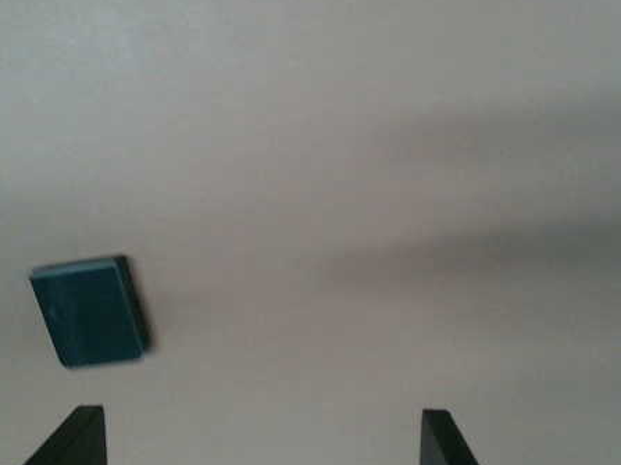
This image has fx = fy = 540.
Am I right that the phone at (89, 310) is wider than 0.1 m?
no
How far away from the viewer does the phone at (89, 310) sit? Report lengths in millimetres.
Estimated at 402 mm.
